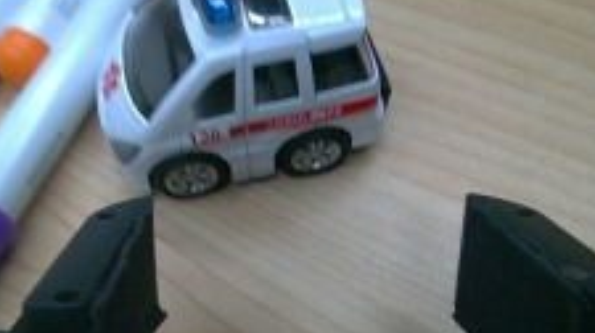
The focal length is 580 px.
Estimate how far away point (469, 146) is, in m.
0.141
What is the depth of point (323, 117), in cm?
11.9
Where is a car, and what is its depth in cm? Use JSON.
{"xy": [247, 64], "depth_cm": 10.5}
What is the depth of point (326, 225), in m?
0.131
